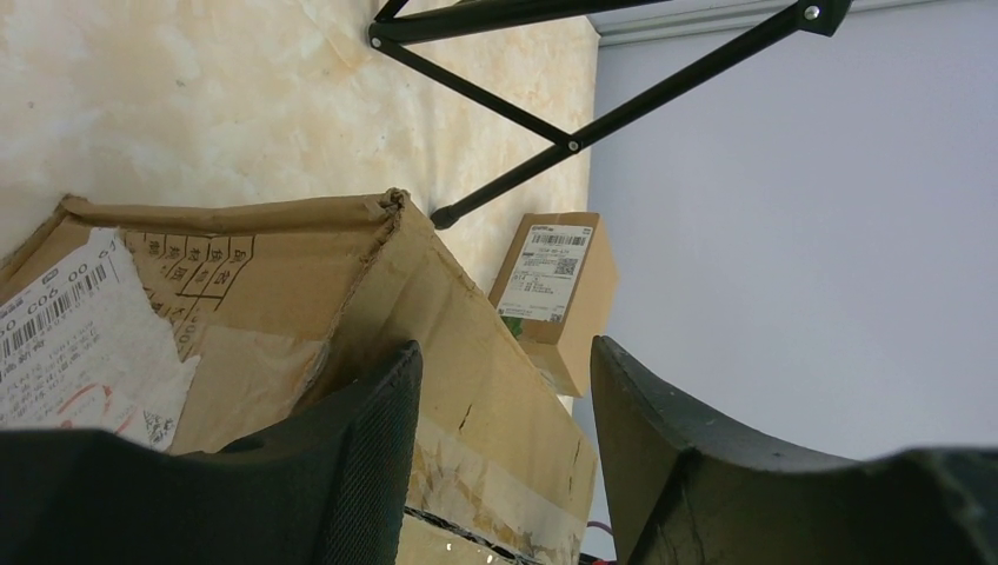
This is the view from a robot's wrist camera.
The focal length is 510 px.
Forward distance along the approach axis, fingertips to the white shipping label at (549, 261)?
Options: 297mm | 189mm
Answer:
297mm
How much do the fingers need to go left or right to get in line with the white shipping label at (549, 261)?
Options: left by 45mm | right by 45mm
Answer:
right by 45mm
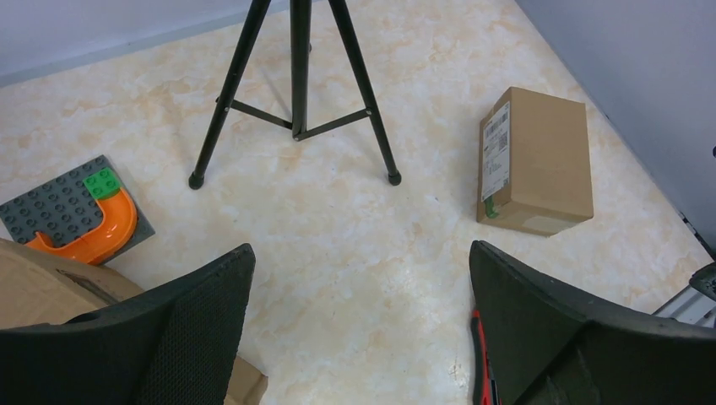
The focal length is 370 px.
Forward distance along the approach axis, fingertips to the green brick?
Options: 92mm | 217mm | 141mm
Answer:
217mm
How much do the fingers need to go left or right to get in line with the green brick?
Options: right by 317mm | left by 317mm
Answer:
left by 317mm
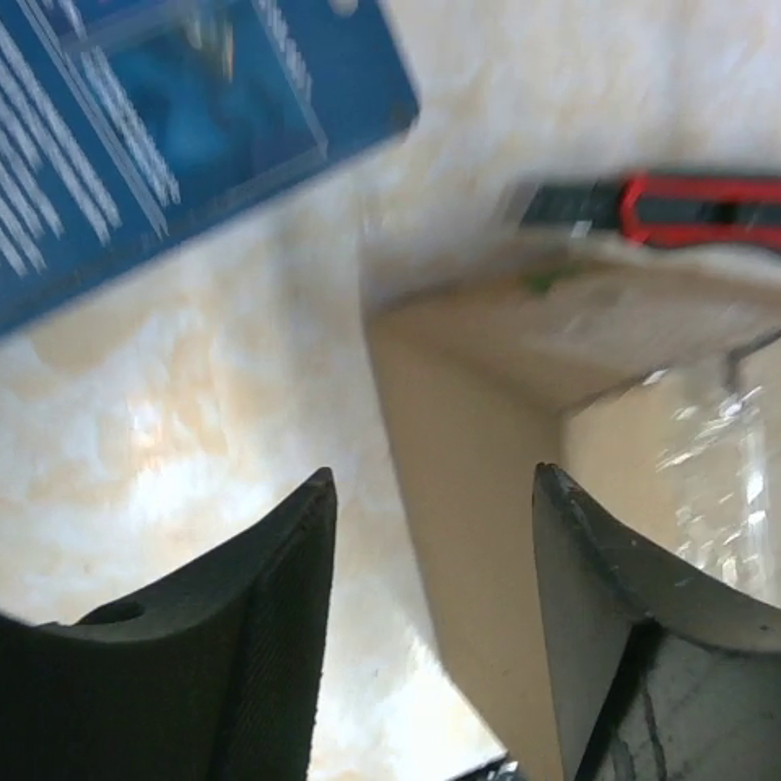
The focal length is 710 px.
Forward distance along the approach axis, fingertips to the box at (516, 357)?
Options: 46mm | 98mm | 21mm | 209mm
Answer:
46mm
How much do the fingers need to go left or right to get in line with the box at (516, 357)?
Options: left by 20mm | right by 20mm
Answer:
right by 20mm
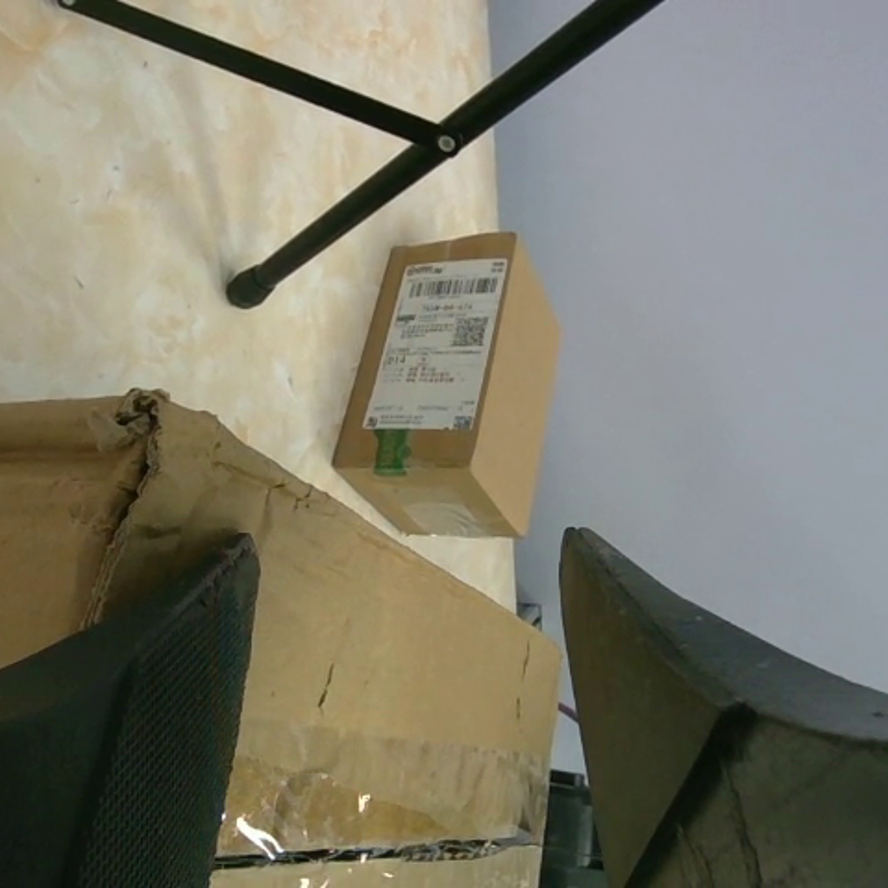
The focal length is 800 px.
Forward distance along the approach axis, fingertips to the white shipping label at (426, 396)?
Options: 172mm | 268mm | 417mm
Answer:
268mm
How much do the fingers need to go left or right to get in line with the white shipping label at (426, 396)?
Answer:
right by 10mm
